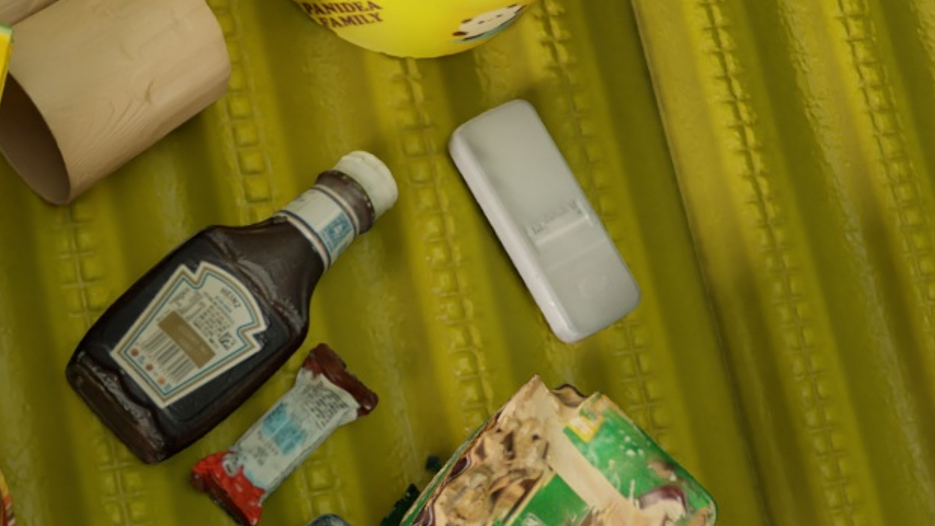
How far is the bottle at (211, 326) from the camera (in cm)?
69.7
